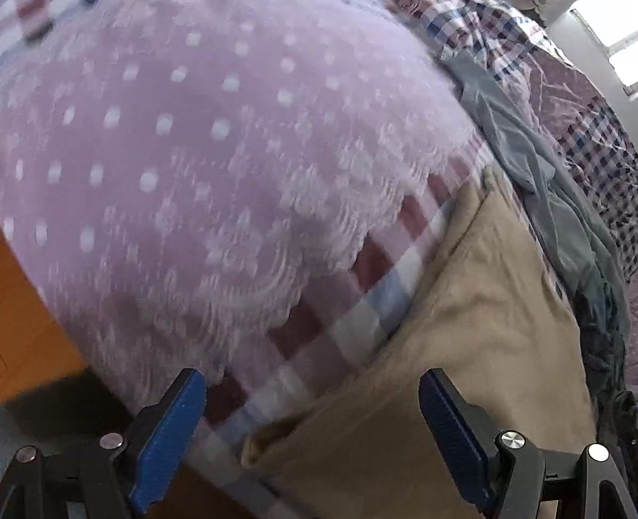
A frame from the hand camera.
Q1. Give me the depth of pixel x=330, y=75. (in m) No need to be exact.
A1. I'd say 0.19 m.

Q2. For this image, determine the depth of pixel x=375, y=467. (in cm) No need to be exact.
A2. Roughly 13 cm.

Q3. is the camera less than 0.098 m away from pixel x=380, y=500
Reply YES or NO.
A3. NO.

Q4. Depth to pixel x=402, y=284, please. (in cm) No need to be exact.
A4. Close to 17 cm.

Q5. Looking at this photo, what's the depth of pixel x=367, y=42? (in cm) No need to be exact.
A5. Estimated at 25 cm.

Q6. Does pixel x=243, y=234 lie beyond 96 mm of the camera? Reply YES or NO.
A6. YES.

